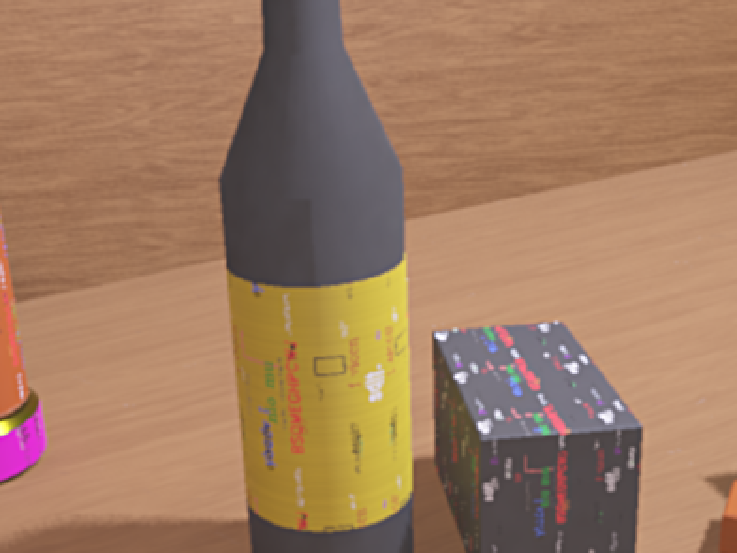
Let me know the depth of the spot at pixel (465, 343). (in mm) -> 575 millimetres from the camera.
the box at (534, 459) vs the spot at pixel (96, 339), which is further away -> The spot at pixel (96, 339), I'd say.
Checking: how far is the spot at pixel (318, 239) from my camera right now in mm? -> Estimated at 442 millimetres.
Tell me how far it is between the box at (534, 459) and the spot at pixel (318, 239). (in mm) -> That's roughly 134 millimetres.
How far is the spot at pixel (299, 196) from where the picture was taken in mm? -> Estimated at 436 millimetres.
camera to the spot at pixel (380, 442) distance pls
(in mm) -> It's about 480 millimetres away.
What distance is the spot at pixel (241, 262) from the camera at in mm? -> Around 457 millimetres.
